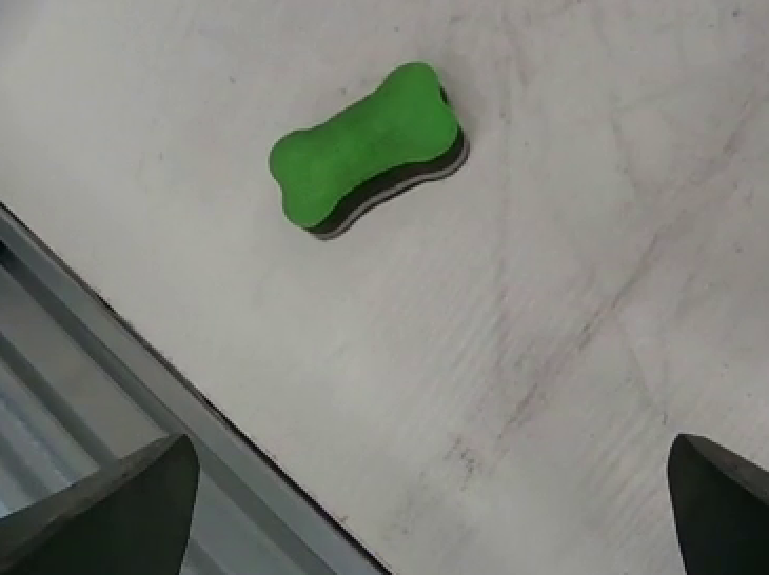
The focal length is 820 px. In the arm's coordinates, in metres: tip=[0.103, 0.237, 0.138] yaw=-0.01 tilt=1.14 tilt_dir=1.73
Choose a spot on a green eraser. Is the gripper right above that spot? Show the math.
Green eraser: pixel (399, 137)
Going straight down, the gripper lands at: (565, 504)
Offset right in the image ~ -0.051 m
Offset up in the image ~ 0.128 m
Image right, in the arm's axes = (cos(yaw), sin(yaw)) = (cos(-0.01), sin(-0.01)) = (1.000, -0.010)
Image up, in the arm's axes = (-sin(yaw), cos(yaw)) = (0.010, 1.000)
Move = offset right * image right + offset up * image up = -0.051 * (1.000, -0.010) + 0.128 * (0.010, 1.000) = (-0.050, 0.129) m
New position = tip + move = (0.103, 0.237) + (-0.050, 0.129) = (0.053, 0.366) m
Length of the move = sqrt((-0.050)**2 + 0.129**2) = 0.138 m
Lined up (within 0.02 m)? 0.138 >= 0.02, so no
